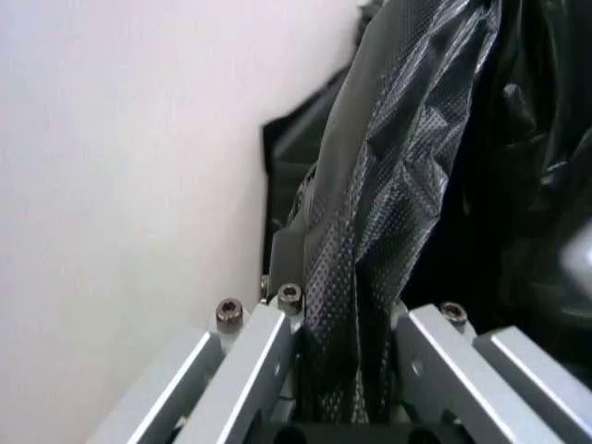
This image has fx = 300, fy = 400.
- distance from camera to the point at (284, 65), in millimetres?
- About 424mm.
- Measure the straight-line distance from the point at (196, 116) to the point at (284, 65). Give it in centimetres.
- I'd say 13.4cm.
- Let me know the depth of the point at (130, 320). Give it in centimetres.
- 41.8cm, roughly.
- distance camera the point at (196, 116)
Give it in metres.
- It's about 0.401m away.
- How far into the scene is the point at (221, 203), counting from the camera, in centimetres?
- Its depth is about 42.9cm.
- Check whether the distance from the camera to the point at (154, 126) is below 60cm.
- Yes
